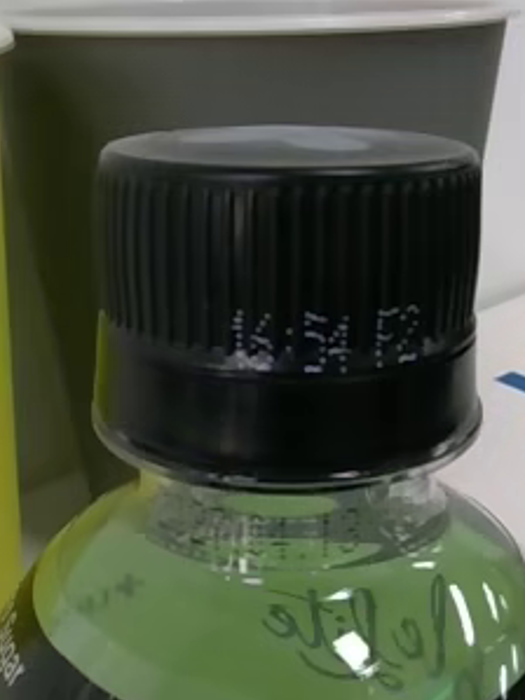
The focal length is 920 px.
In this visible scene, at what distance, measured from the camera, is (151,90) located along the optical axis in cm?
28.5

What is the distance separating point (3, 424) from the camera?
28.0 centimetres

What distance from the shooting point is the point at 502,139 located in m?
0.671

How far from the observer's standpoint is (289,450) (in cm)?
8.4

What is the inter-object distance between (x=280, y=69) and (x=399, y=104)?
4.4cm

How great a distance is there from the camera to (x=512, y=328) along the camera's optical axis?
672 mm

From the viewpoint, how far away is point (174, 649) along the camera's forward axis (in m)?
0.087

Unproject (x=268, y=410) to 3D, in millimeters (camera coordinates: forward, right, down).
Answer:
(83, 1, 6)

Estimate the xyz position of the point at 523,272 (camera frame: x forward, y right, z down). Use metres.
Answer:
(0.744, 0.211, -0.062)

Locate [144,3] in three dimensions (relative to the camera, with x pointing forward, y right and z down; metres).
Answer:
(0.446, -0.055, -0.161)

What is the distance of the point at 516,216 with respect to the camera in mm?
711

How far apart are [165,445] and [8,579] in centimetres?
23.2

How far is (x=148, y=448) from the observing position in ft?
0.294

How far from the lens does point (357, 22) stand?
0.918 ft
